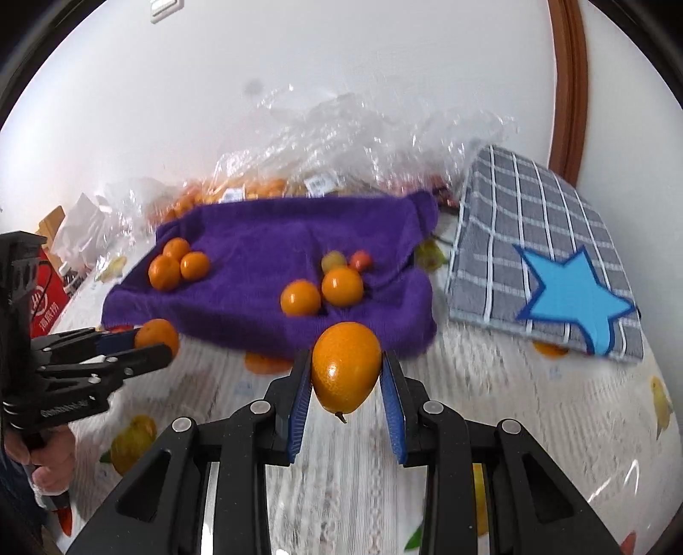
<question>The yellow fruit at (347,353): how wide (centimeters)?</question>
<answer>2.9</answer>
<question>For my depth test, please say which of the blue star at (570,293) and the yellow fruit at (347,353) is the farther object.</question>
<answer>blue star</answer>
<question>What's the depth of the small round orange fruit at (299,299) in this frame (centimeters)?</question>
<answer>20.6</answer>
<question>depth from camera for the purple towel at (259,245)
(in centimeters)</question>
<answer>31.3</answer>
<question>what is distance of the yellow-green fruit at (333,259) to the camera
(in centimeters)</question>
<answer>24.7</answer>
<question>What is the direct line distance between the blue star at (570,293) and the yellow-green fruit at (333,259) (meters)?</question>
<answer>0.241</answer>
